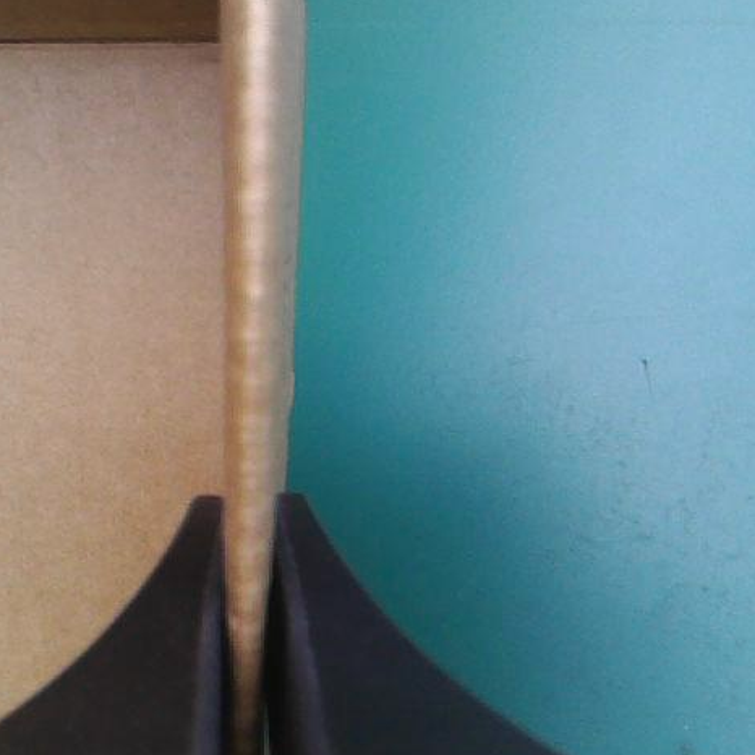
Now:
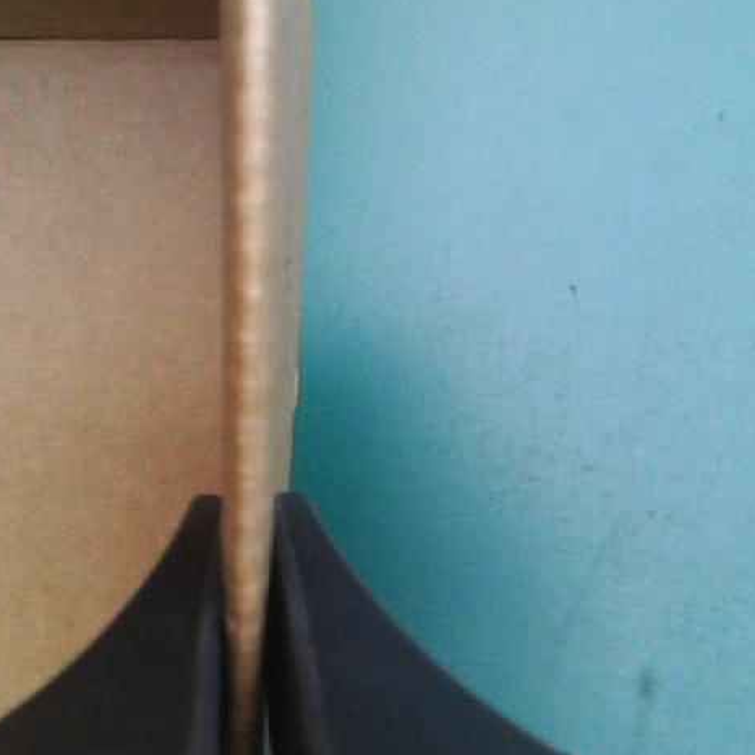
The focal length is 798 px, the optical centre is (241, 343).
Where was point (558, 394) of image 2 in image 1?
[620, 462]
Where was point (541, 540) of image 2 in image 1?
[591, 601]
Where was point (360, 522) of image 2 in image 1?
[417, 562]
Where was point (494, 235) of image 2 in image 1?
[572, 306]
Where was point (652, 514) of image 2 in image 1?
[705, 589]
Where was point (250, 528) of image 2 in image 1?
moved
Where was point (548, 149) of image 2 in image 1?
[632, 229]
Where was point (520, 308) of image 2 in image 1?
[591, 377]
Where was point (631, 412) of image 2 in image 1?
[692, 486]
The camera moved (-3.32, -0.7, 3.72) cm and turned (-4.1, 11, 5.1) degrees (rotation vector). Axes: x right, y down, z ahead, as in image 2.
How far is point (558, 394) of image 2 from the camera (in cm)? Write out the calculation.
Match in image 1: (620, 462)
Lens distortion: small
With the camera's turn undone = (620, 462) rotated by (4.1, -11, -5.1) degrees = (450, 373)
Disparity in x = 450 - 558 = -108 px
Pixels from centre = 450 - 241 = 209 px
Depth = (focal length * move right - pixels from centre * move ahead) / disparity = (798 * (-3.32) - 209 * 3.72) / (-108) = (-2649.36 - 777.48) / (-108) = -3426.84 / (-108) = 31.7 cm
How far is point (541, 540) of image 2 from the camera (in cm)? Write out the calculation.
Match in image 1: (591, 601)
Lens distortion: small
With the camera's turn undone = (591, 601) rotated by (4.1, -11, -5.1) degrees = (433, 502)
Disparity in x = 433 - 541 = -108 px
Pixels from centre = 433 - 241 = 192 px
Depth = (focal length * move right - pixels from centre * move ahead) / disparity = (798 * (-3.32) - 192 * 3.72) / (-108) = (-2649.36 - 714.24) / (-108) = -3363.6 / (-108) = 31.1 cm
